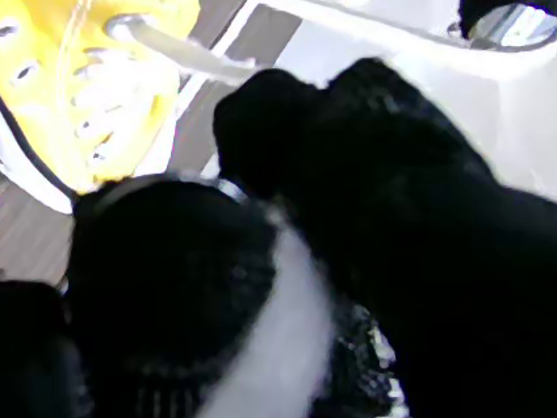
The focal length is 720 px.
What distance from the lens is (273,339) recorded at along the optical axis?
79 mm

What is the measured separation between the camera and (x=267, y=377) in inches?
3.06

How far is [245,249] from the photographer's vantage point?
0.080 meters

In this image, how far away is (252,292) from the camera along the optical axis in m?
0.079

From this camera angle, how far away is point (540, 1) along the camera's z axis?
16.0 centimetres

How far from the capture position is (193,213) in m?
0.081

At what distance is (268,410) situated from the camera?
77 mm

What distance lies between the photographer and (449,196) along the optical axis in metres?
0.082

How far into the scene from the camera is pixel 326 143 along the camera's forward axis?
0.093m
